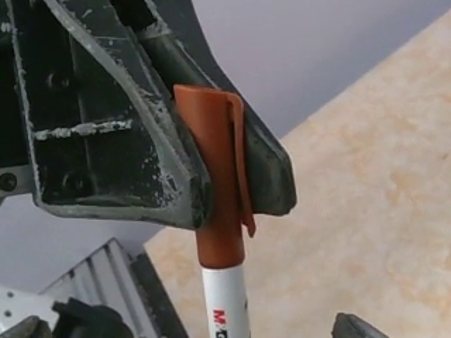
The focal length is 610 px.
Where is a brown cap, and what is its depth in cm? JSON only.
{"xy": [210, 107], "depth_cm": 13.2}
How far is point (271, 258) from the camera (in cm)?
64.4
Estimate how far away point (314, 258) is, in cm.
61.0
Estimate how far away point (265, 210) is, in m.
0.138
